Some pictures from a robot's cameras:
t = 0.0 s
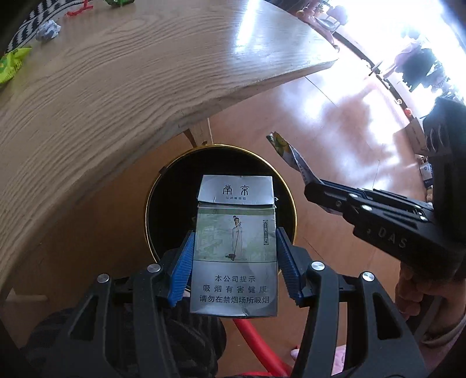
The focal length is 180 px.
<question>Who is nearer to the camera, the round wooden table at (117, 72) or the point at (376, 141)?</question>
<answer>The round wooden table at (117, 72), it seems.</answer>
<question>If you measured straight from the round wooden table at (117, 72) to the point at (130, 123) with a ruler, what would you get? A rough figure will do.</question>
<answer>I'd say 5 centimetres.</answer>
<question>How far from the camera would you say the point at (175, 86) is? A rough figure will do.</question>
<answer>Depth: 9 centimetres.</answer>
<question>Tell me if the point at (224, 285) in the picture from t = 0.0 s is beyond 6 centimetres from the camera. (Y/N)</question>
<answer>Y</answer>
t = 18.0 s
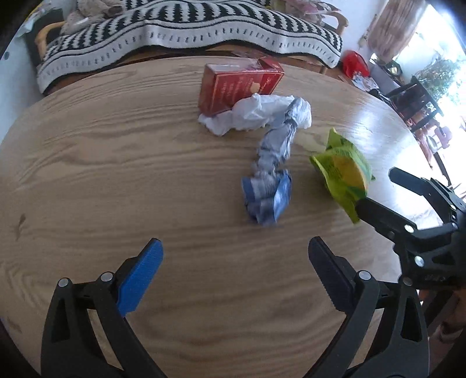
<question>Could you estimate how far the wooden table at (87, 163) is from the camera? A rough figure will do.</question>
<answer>About 14 centimetres from the camera.</answer>
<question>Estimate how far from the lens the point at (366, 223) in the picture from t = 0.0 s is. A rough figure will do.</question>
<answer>Roughly 11 centimetres.</answer>
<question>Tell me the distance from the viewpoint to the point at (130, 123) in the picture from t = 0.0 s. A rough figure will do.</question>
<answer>About 8 centimetres from the camera.</answer>
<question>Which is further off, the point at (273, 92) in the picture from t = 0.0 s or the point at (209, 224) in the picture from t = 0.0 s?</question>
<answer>The point at (273, 92) in the picture from t = 0.0 s sits farther back.</answer>
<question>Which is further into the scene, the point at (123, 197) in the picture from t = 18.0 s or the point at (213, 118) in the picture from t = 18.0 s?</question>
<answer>the point at (213, 118) in the picture from t = 18.0 s</answer>
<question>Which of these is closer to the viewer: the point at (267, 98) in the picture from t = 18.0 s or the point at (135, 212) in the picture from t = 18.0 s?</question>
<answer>The closer one is the point at (135, 212) in the picture from t = 18.0 s.</answer>
